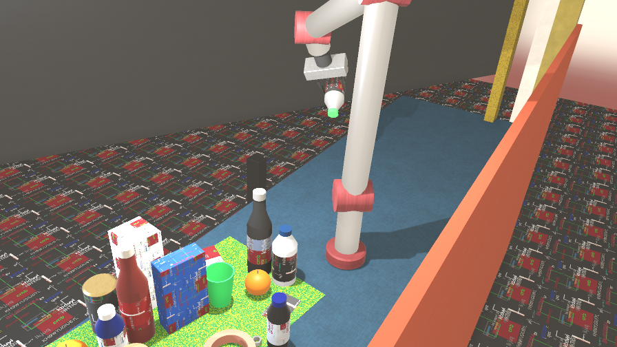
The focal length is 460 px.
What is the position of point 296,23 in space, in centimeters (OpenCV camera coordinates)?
(-3.0, -37.6, 115.8)

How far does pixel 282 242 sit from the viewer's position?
1066 mm

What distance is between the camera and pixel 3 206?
2.491 meters

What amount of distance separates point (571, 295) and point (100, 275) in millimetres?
2040

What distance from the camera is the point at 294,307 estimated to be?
1.061 metres

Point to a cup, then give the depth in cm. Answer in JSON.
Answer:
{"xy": [222, 288], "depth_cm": 101.3}

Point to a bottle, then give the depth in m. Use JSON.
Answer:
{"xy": [284, 257], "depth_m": 1.074}

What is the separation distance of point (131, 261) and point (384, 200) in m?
0.842

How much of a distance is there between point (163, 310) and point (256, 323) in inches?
7.89

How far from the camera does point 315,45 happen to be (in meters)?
1.200

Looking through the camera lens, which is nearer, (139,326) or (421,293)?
(421,293)

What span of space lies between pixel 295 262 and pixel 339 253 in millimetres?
142

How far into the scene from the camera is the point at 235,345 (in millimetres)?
961

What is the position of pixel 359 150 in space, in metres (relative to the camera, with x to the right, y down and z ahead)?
(0.111, -0.051, 1.016)

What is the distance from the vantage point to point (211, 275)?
1.055m

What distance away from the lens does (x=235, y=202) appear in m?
2.648

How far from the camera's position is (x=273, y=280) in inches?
44.27

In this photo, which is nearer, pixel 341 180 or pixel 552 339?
pixel 341 180

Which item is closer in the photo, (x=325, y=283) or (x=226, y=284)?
(x=226, y=284)
